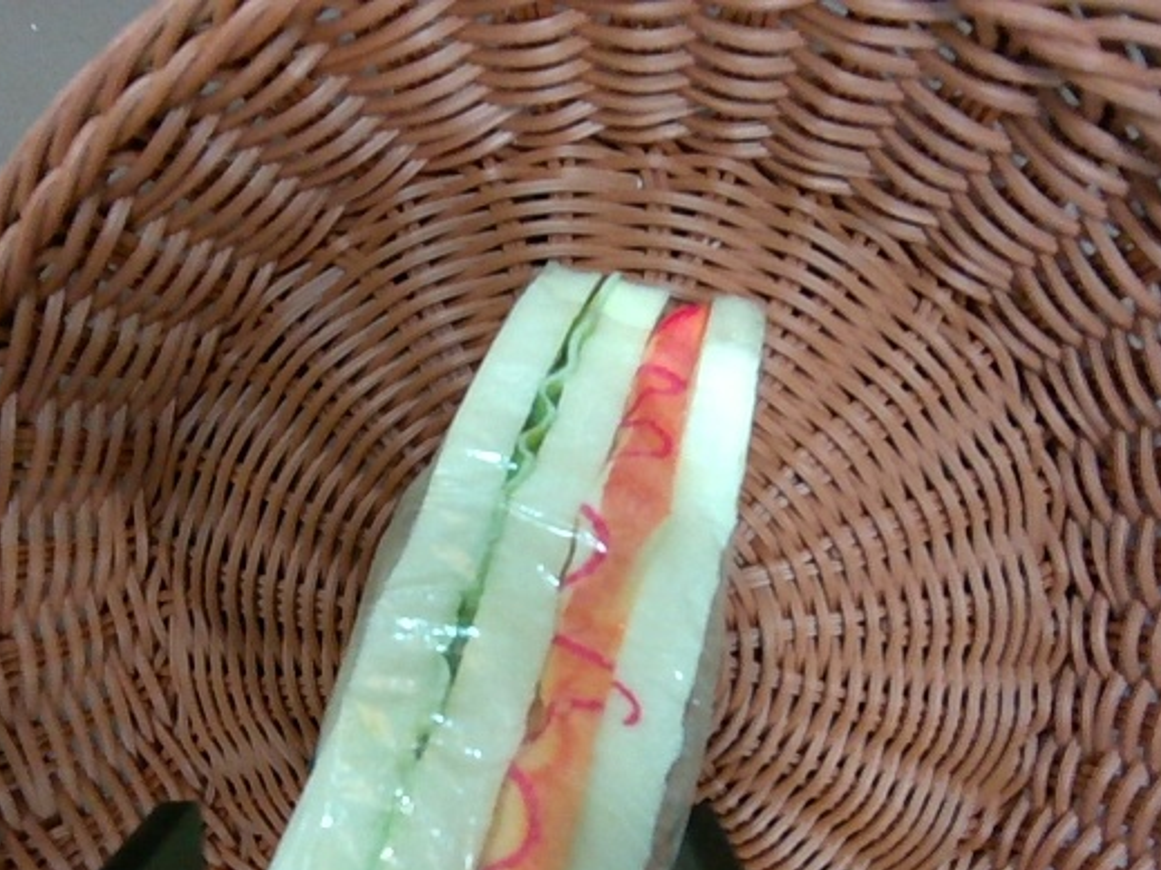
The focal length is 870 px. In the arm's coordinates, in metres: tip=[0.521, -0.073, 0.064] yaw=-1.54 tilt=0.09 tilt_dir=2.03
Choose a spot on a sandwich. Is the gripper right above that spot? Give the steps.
Sandwich: pixel (544, 719)
Going straight down, the gripper lands at: (476, 712)
Offset right in the image: about 0.021 m
Offset up in the image: about 0.035 m
Image right, in the arm's axes = (cos(yaw), sin(yaw)) = (cos(-1.54), sin(-1.54)) = (0.031, -1.000)
Image up, in the arm's axes = (-sin(yaw), cos(yaw)) = (1.000, 0.031)
Move = offset right * image right + offset up * image up = 0.021 * (0.031, -1.000) + 0.035 * (1.000, 0.031) = (0.036, -0.020) m
Target = tip + move = (0.521, -0.073) + (0.036, -0.020) = (0.557, -0.093) m
Distance to move = sqrt(0.036^2 + (-0.020)^2) = 0.041 m
Lined up (within 0.02 m)? 0.041 >= 0.02, so no
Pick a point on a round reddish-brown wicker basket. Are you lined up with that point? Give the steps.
Round reddish-brown wicker basket: pixel (121, 448)
Going straight down, the gripper lands at: (476, 712)
Offset right in the image: about -0.079 m
Offset up in the image: about 0.067 m
Image right, in the arm's axes = (cos(yaw), sin(yaw)) = (cos(-1.54), sin(-1.54)) = (0.031, -1.000)
Image up, in the arm's axes = (-sin(yaw), cos(yaw)) = (1.000, 0.031)
Move = offset right * image right + offset up * image up = -0.079 * (0.031, -1.000) + 0.067 * (1.000, 0.031) = (0.065, 0.081) m
Target = tip + move = (0.521, -0.073) + (0.065, 0.081) = (0.586, 0.008) m
Distance to move = sqrt(0.065^2 + 0.081^2) = 0.104 m
Lined up (within 0.02 m)? 0.104 >= 0.02, so no
